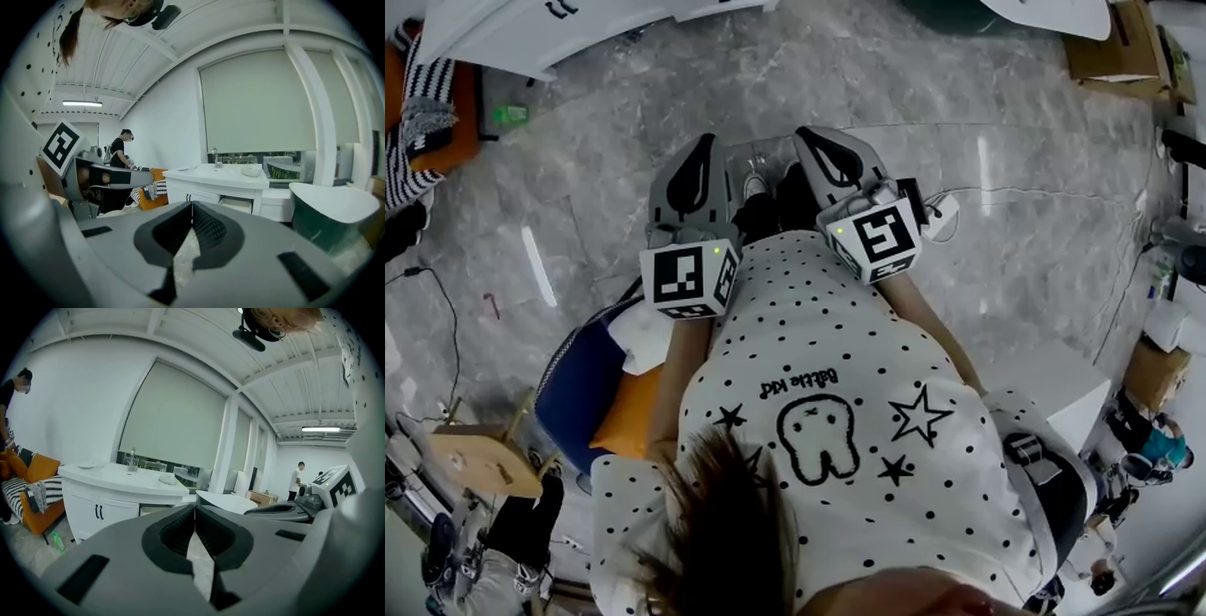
* **camera-to-surface at <194, 416> distance:** 1.4 m
* **the surface at <257, 452> or the surface at <193, 487> nearer camera:** The surface at <193, 487>
* **shallower of the surface at <254, 458> and the surface at <272, 436>:** The surface at <254, 458>
* **the surface at <251, 426> distance from lens:** 2.1 m
* **range the surface at <272, 436> to the surface at <254, 458>:** 1.8 m
* **range to the surface at <232, 396>:** 1.5 m
